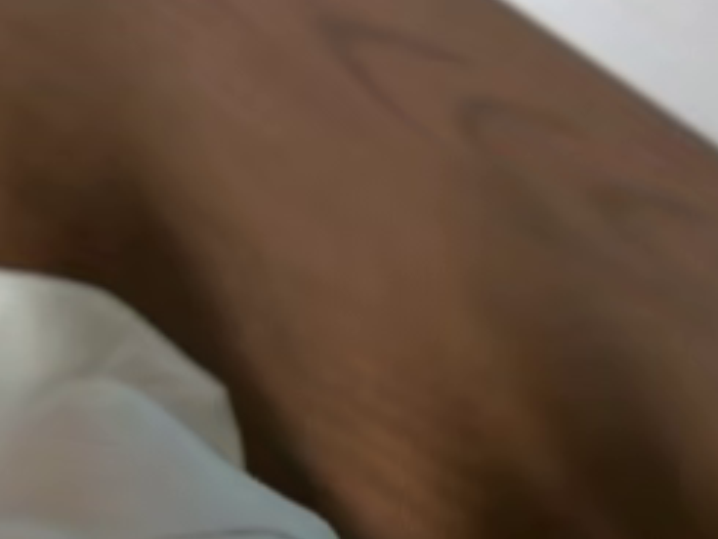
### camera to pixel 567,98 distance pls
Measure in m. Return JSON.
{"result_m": 0.612}

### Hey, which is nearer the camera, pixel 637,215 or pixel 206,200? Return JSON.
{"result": "pixel 206,200"}

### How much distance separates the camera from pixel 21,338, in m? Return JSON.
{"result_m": 0.356}

